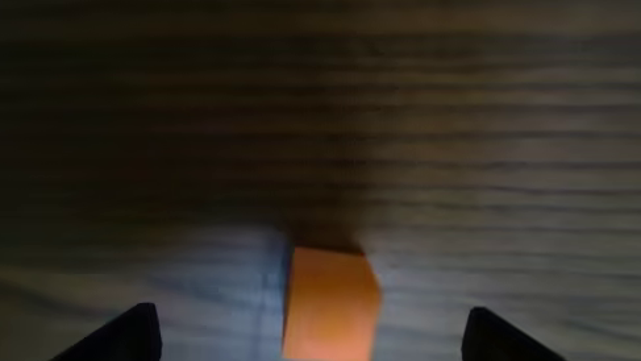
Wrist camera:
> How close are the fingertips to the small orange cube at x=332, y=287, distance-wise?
Approximately 0.029 m
